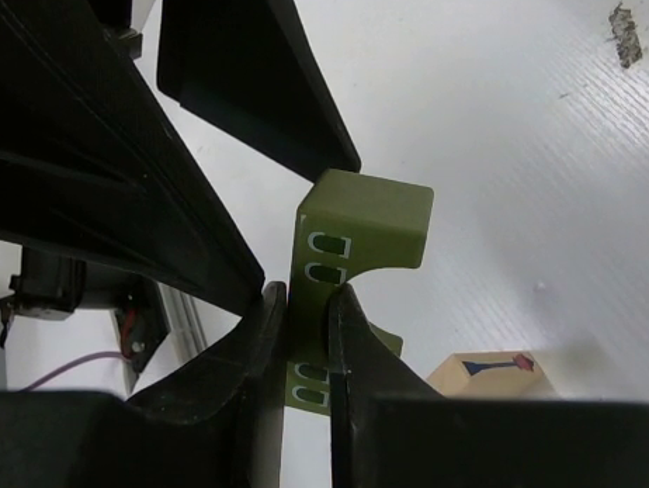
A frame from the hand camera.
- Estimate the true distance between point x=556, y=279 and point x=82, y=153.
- 0.219 metres
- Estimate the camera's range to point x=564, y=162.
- 0.263 metres
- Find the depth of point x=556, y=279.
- 0.261 metres
